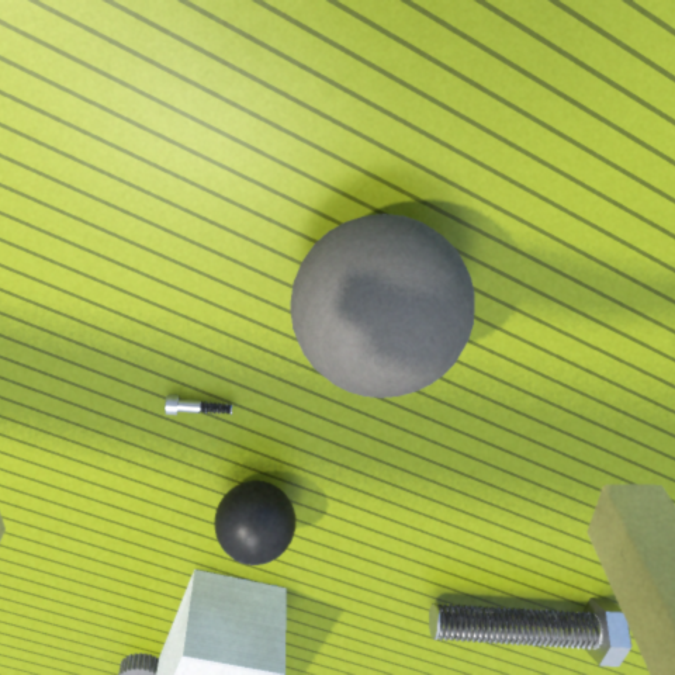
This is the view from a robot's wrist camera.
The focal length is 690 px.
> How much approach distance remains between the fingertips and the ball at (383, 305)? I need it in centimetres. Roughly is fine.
11 centimetres
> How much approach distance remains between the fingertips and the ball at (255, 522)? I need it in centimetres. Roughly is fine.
14 centimetres
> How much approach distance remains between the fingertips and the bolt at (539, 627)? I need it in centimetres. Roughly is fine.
15 centimetres
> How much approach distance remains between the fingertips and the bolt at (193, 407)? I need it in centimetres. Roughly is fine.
16 centimetres
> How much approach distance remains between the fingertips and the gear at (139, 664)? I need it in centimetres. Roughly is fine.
16 centimetres
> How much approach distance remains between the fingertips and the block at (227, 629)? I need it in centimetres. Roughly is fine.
13 centimetres
